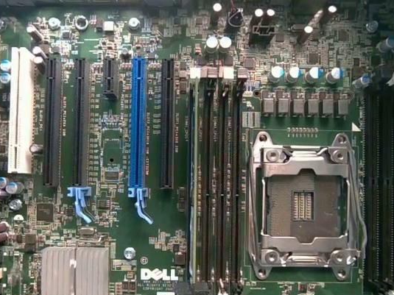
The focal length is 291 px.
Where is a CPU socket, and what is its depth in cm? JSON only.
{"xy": [302, 202], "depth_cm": 20.4}
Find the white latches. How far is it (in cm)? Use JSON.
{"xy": [196, 71], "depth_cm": 19.0}
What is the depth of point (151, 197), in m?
0.207
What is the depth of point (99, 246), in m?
0.207
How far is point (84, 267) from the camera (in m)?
0.198
